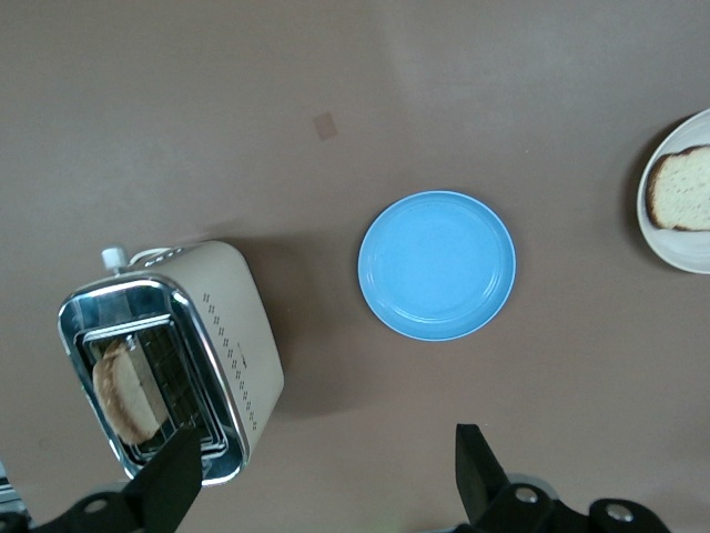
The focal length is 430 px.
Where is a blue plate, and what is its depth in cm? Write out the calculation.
Position in the image: (437, 252)
Endpoints: (358, 265), (515, 265)
Size in pixels = 515 - 358 = 157 px
True size ≈ 20.0 cm
Distance from the camera = focal length * true size / size in pixels = 430 * 20.0 / 157 = 54.8 cm
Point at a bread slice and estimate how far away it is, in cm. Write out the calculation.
Position in the image: (679, 178)
Endpoints: (677, 153), (677, 229)
Size in pixels = 229 - 153 = 76 px
True size ≈ 9.0 cm
Distance from the camera = focal length * true size / size in pixels = 430 * 9.0 / 76 = 50.9 cm
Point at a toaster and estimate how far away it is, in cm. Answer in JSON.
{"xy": [183, 304], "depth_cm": 41.6}
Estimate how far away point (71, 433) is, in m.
0.692
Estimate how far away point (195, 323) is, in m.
0.423
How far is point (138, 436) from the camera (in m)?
0.421
